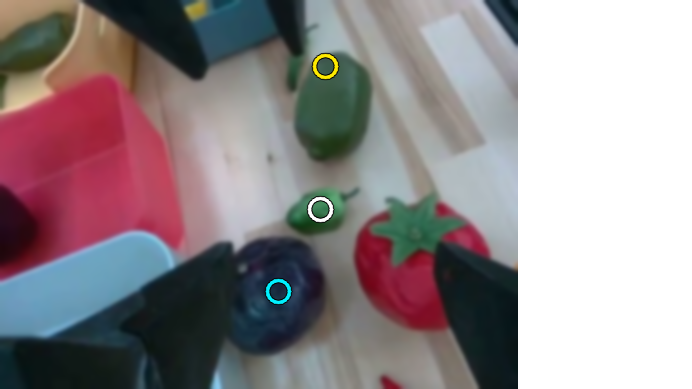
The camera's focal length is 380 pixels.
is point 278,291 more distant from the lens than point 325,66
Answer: No
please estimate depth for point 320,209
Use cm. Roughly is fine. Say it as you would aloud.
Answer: Twenty-four centimetres
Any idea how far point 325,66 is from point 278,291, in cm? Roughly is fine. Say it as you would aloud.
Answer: Fifteen centimetres
